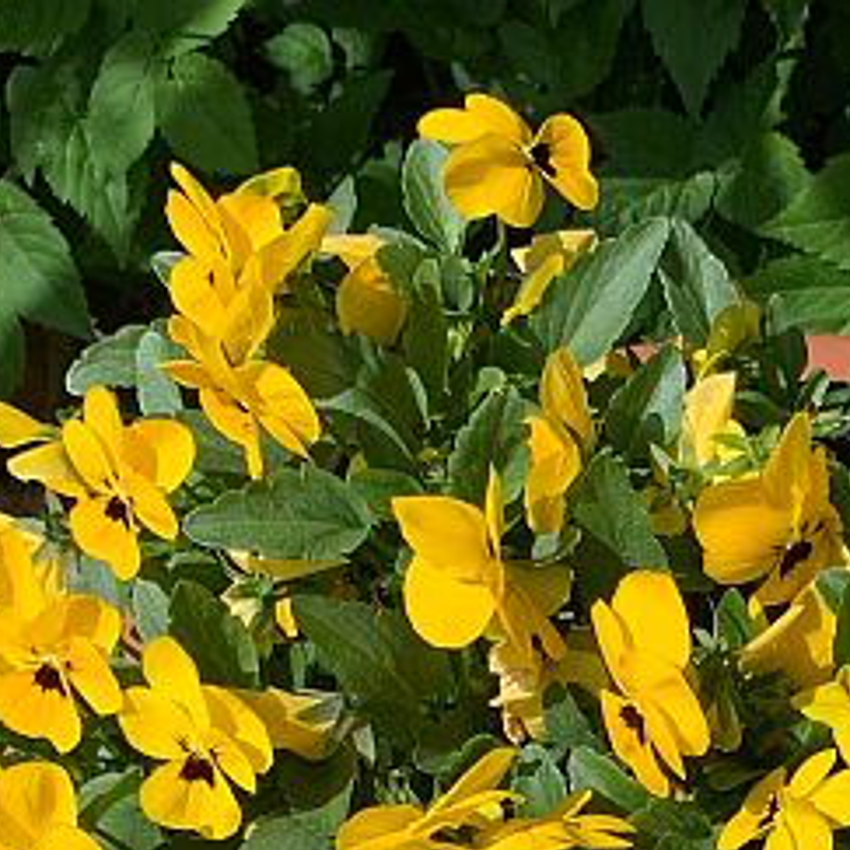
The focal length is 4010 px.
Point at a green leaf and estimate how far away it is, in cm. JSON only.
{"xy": [285, 515], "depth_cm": 85.2}
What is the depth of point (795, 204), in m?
1.176
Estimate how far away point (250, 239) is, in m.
0.840
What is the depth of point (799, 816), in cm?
82.0
